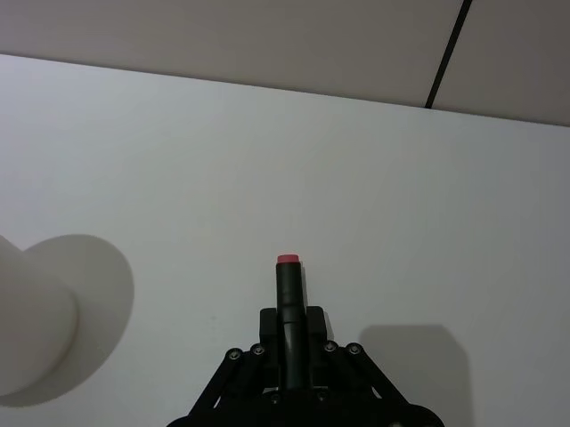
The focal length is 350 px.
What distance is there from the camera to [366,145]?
0.240m

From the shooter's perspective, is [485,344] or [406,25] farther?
[406,25]

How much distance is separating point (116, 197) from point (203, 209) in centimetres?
6.3

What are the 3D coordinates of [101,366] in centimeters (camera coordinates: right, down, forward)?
(-9.8, 8.3, 18.8)

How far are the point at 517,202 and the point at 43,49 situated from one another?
388 millimetres

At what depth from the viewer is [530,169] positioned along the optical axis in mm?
223

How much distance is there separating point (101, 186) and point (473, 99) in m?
0.263

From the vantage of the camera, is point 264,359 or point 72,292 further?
point 72,292

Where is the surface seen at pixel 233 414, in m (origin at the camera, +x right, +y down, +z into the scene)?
(-0.016, 0.063, 0.109)

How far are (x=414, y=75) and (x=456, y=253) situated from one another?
12.0 centimetres

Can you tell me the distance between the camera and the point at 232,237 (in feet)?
0.713

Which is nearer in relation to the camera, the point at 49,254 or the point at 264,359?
the point at 264,359

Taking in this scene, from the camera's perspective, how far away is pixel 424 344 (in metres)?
0.185

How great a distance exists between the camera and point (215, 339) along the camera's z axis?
0.190m

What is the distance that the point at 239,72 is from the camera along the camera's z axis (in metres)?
0.269

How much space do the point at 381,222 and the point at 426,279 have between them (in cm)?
4.2

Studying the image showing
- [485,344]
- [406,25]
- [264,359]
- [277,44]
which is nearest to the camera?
[264,359]

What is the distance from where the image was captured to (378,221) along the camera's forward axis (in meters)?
0.217

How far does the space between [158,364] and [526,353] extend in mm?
193

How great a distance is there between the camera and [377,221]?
21.8cm

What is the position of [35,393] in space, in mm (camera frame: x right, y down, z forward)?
(-129, 93, 180)

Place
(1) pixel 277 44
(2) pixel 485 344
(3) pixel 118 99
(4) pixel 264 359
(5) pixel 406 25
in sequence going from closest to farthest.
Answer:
(4) pixel 264 359 → (2) pixel 485 344 → (5) pixel 406 25 → (1) pixel 277 44 → (3) pixel 118 99

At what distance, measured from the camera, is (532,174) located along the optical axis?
221 millimetres
